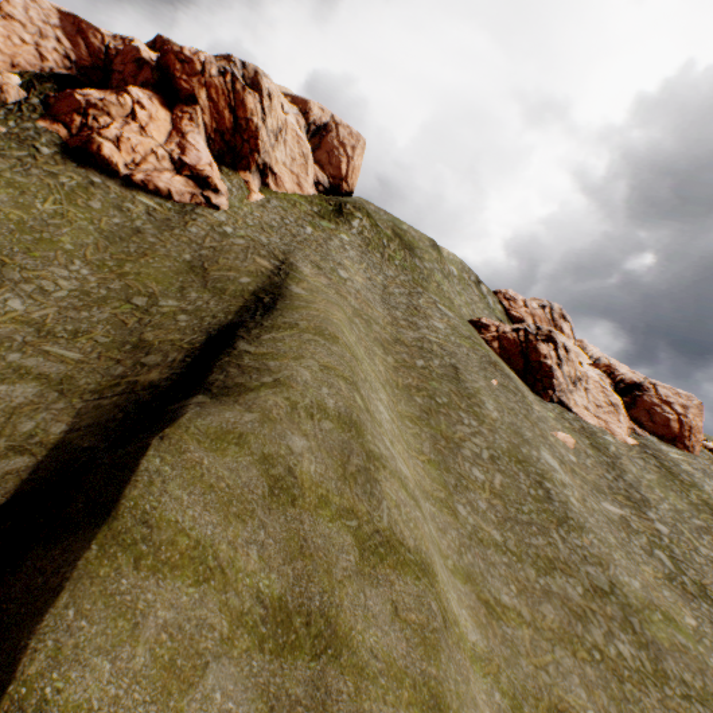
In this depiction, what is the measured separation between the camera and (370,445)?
1580 centimetres

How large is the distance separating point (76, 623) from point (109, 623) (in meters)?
0.56

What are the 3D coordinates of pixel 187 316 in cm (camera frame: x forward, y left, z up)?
(2326, 920, 213)

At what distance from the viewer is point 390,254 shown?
162 ft

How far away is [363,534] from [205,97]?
4376 cm

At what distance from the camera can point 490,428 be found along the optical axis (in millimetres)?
27857

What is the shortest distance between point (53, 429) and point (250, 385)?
7413 mm

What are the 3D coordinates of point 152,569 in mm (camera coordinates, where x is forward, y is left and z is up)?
(8887, 4325, -4527)

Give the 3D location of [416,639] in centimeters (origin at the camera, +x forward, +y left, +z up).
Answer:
(1139, -160, -762)

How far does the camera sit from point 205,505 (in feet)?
34.4

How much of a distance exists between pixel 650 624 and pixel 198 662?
2131 centimetres

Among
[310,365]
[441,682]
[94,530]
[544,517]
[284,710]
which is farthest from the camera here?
[544,517]

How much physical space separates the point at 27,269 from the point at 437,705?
26.7 meters

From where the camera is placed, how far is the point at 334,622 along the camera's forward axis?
10.3 meters

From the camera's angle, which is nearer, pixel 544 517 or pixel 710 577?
pixel 544 517

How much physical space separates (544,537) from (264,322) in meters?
17.7

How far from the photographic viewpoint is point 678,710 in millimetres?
16681

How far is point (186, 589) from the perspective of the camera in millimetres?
8984

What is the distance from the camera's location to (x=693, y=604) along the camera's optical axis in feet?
75.8

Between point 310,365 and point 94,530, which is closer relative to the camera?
point 94,530

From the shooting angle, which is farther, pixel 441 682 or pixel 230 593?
pixel 441 682

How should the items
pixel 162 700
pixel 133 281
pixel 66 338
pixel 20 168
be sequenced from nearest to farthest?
pixel 162 700
pixel 66 338
pixel 133 281
pixel 20 168

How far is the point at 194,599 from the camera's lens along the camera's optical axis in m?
8.94
